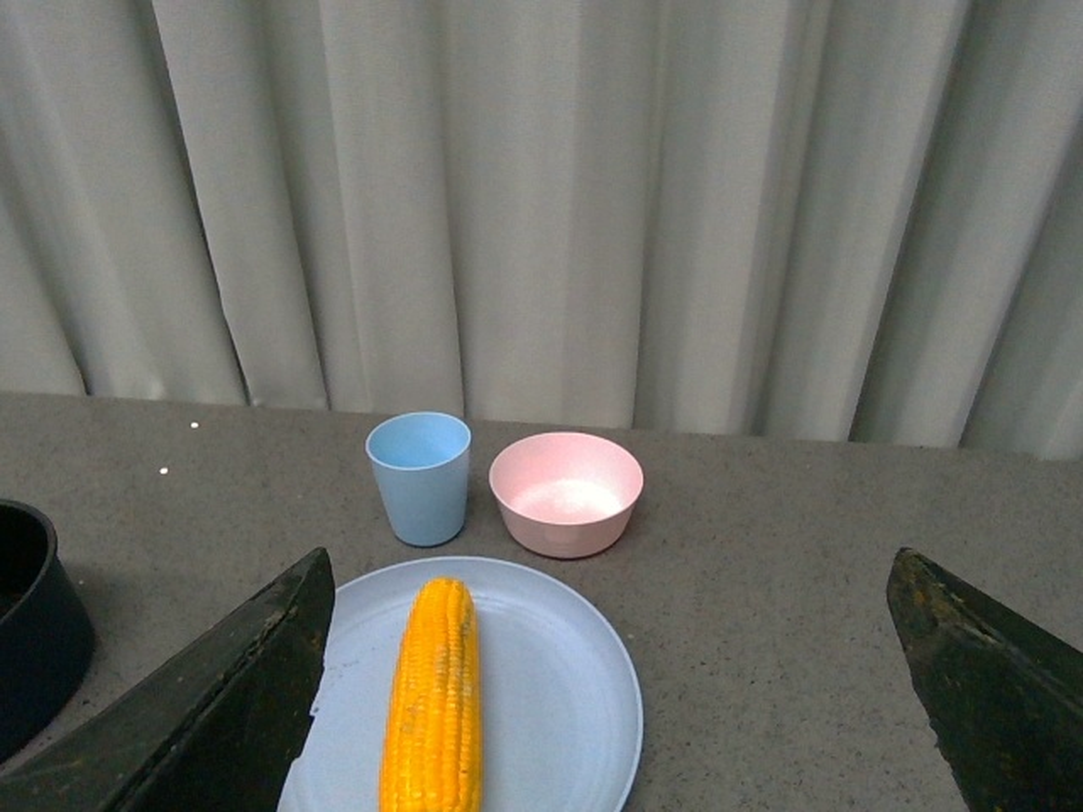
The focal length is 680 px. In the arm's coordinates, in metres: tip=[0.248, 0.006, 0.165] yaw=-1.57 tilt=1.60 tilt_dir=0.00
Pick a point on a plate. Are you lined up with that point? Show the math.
Plate: pixel (562, 694)
Going straight down, the gripper lands: below the image
Gap right in the image ≈ 0.000 m
Gap up in the image ≈ 0.192 m
Image right, in the arm's axes = (cos(yaw), sin(yaw)) = (cos(-1.57), sin(-1.57)) = (0.001, -1.000)
Image up, in the arm's axes = (-sin(yaw), cos(yaw)) = (1.000, 0.001)
Move = gap right × image right + gap up × image up = 0.000 × (0.001, -1.000) + 0.192 × (1.000, 0.001) = (0.192, 0.000) m
New position = tip + move = (0.248, 0.006) + (0.192, 0.000) = (0.440, 0.006) m
Distance to move = √(0.192² + 0.000²) = 0.192 m
Lined up (within 0.02 m)? 0.192 ≥ 0.02, so no
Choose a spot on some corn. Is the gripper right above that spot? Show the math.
Corn: pixel (430, 770)
Going straight down, the gripper lands: below the image
Gap right in the image ≈ -0.061 m
Gap up in the image ≈ 0.112 m
Image right, in the arm's axes = (cos(yaw), sin(yaw)) = (cos(-1.57), sin(-1.57)) = (0.001, -1.000)
Image up, in the arm's axes = (-sin(yaw), cos(yaw)) = (1.000, 0.001)
Move = gap right × image right + gap up × image up = -0.061 × (0.001, -1.000) + 0.112 × (1.000, 0.001) = (0.112, 0.061) m
New position = tip + move = (0.248, 0.006) + (0.112, 0.061) = (0.360, 0.067) m
Distance to move = √(0.112² + 0.061²) = 0.128 m
Lined up (within 0.02 m)? 0.128 ≥ 0.02, so no
